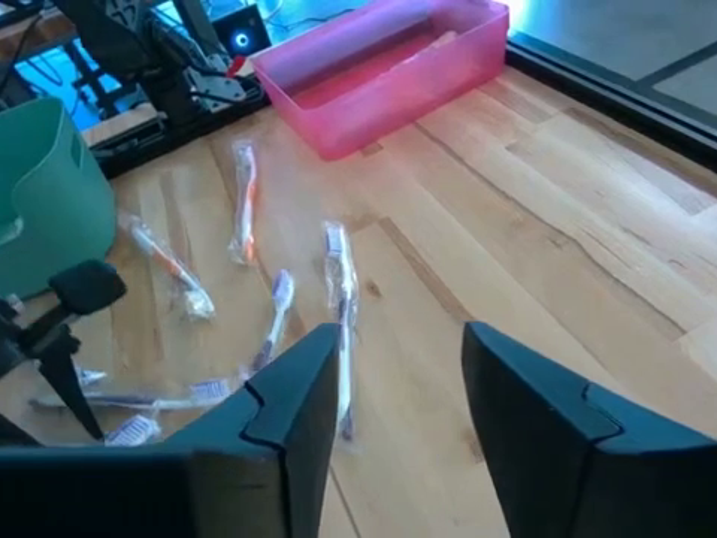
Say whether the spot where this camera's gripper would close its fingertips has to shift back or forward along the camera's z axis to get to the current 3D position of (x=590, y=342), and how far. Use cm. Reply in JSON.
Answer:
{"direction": "forward", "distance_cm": 19.7}

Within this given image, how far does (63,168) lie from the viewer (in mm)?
444

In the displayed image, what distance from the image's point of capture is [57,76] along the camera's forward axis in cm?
247.7

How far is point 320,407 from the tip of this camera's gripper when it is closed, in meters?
0.034

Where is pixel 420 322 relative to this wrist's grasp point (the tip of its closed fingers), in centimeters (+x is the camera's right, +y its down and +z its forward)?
(3.3, 2.1, 24.1)

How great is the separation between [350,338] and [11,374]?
0.306 m

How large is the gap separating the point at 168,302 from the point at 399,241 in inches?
8.34

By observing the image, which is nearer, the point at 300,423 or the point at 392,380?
the point at 300,423

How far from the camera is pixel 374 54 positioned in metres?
0.647

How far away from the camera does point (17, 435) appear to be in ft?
1.062

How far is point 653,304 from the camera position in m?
0.312

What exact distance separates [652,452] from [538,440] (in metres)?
0.023

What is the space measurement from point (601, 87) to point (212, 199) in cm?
40.8

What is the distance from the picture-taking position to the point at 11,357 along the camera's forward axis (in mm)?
279

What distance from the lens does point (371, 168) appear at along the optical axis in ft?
1.607

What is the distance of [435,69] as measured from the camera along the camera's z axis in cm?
50.0

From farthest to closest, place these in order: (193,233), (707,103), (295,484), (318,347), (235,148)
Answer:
1. (707,103)
2. (235,148)
3. (193,233)
4. (318,347)
5. (295,484)

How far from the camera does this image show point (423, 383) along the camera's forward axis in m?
0.318

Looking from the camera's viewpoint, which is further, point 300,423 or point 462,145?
point 462,145

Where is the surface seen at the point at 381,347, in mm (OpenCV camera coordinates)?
(17, 55, 345)

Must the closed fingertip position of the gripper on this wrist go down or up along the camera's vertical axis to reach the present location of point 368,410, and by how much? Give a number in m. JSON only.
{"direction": "down", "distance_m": 0.074}

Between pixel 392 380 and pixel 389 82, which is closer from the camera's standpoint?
pixel 392 380

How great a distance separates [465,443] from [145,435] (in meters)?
0.216

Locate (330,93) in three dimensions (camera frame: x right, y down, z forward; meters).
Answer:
(-0.035, -0.223, 0.615)

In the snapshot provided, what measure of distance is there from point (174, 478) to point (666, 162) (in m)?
0.456

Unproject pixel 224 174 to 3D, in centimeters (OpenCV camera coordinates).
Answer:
(-15.2, -10.9, 55.5)

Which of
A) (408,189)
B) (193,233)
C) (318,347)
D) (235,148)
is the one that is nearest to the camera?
(318,347)
